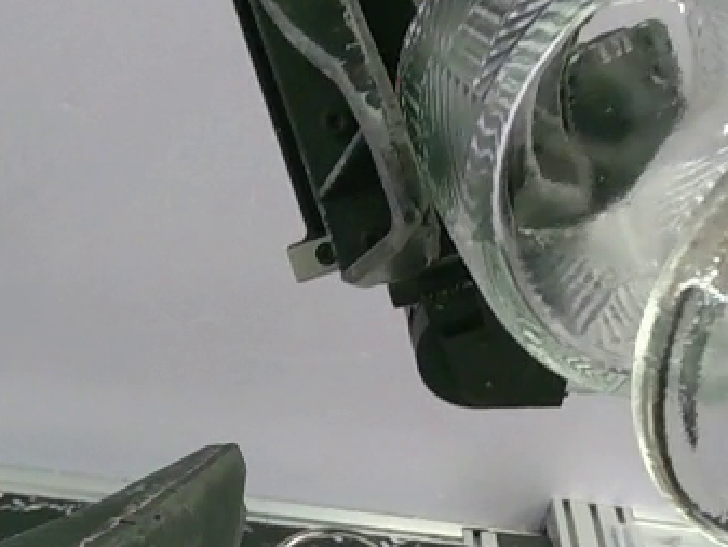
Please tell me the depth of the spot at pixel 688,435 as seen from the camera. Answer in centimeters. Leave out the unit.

7.6

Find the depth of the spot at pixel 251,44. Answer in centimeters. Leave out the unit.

23.2

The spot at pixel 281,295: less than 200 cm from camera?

yes

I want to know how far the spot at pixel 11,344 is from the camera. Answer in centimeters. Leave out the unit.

79.9

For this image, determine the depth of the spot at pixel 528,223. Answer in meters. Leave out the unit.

0.108

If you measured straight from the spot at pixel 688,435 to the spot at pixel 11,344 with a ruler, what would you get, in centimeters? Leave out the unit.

80.1

